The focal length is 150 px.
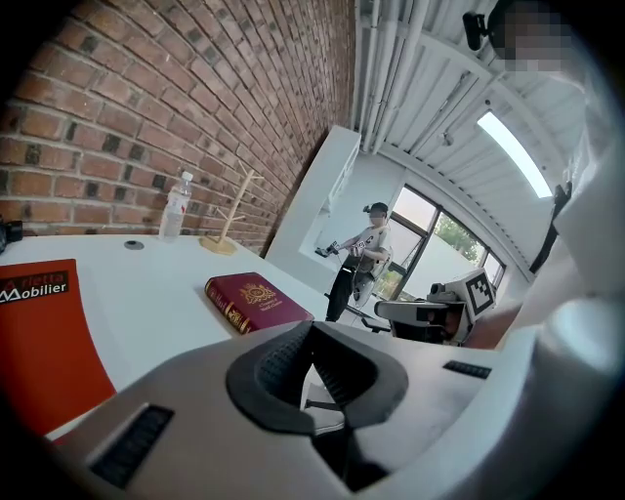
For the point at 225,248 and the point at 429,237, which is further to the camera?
the point at 429,237

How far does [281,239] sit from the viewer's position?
1201 mm

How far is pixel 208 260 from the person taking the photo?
1.383ft

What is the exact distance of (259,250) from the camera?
1224 millimetres

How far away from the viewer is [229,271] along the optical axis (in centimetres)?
43.2

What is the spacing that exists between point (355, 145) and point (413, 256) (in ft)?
7.472

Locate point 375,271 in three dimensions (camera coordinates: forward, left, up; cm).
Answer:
(152.9, -70.2, -22.6)

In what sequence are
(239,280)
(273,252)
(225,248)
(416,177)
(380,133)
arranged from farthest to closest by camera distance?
(416,177), (380,133), (273,252), (225,248), (239,280)

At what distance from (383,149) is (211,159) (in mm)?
2597

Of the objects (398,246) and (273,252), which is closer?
(273,252)

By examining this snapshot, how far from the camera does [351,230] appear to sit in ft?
7.521

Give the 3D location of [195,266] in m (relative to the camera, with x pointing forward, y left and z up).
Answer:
(0.358, 0.330, -0.042)

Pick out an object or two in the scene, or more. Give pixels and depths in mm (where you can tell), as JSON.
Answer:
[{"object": "orange book", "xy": [39, 337]}, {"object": "maroon book", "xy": [257, 300], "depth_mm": 303}, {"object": "person", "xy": [359, 259], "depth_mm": 1554}]

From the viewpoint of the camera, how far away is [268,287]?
1.233 feet

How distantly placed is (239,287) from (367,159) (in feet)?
8.890

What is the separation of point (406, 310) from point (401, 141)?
274.6cm

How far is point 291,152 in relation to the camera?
890mm

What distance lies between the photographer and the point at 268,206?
998 mm
